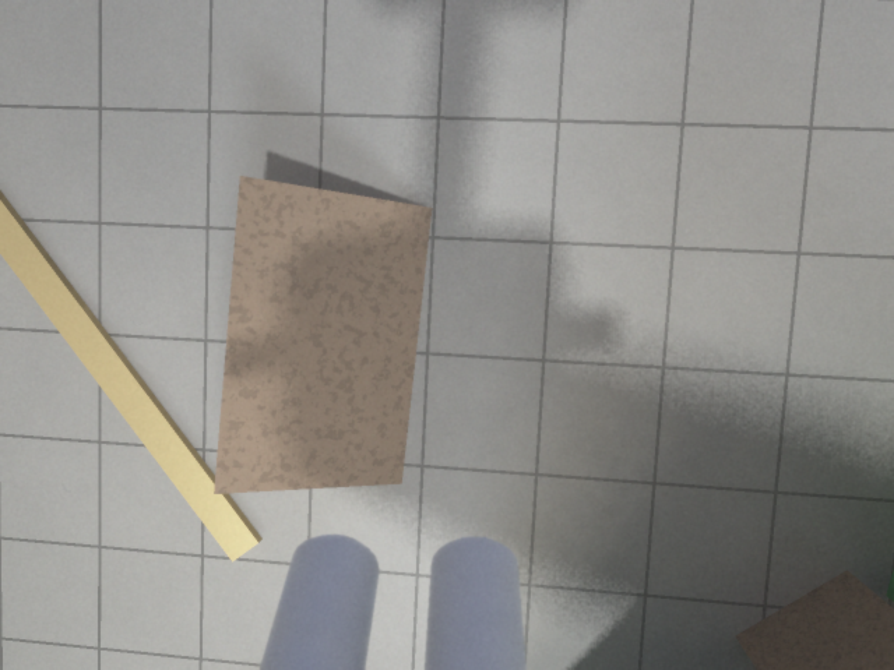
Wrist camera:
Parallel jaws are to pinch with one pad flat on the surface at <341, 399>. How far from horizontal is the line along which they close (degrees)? Approximately 58°
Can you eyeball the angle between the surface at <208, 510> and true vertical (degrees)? Approximately 90°
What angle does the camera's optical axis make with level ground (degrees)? Approximately 83°
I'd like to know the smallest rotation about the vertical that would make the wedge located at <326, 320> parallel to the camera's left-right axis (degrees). Approximately 84°
